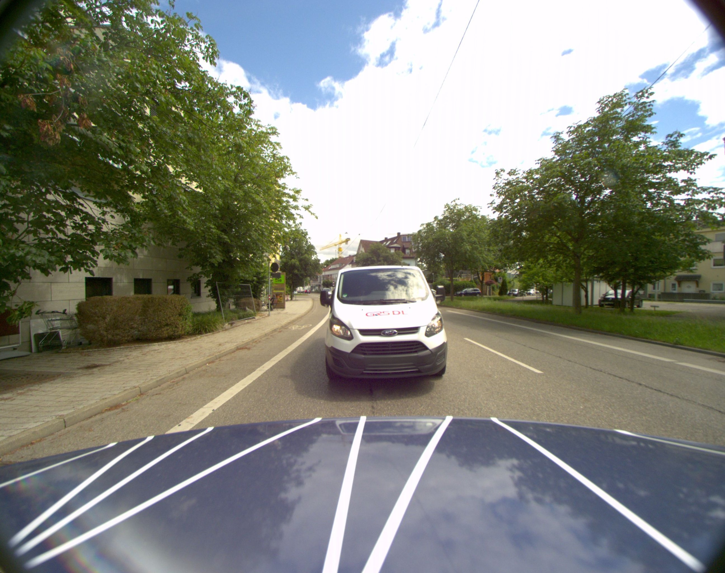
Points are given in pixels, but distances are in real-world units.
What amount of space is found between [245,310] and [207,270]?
5.30m

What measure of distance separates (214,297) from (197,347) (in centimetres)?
433

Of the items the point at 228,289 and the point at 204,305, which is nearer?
the point at 228,289

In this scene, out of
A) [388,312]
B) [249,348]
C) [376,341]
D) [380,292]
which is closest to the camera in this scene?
[376,341]

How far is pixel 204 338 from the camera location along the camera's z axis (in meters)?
9.34

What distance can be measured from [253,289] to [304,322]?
16.4 feet

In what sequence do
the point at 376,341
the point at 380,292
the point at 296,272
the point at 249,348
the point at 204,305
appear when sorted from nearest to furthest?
1. the point at 376,341
2. the point at 380,292
3. the point at 249,348
4. the point at 204,305
5. the point at 296,272

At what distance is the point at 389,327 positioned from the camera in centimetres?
355

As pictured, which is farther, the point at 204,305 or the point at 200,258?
the point at 204,305

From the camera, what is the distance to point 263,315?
54.2 ft

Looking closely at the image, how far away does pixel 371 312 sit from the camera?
3973 millimetres

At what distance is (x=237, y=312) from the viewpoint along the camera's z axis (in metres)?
14.0

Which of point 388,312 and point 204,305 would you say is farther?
point 204,305

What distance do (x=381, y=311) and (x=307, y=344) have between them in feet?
15.3

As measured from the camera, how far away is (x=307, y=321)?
14.1m

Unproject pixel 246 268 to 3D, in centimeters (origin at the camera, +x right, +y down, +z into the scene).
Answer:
(-498, -90, 1079)

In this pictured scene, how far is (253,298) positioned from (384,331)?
599 inches

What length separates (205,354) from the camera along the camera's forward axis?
7.12 m

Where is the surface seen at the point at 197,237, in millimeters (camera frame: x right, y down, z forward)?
(-4921, -1532, 7518)

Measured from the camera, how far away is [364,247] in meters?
61.8

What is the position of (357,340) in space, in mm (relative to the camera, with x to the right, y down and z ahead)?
(-86, 691, 3443)

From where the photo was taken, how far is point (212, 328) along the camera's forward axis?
31.4 feet

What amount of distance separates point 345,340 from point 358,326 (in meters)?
0.29
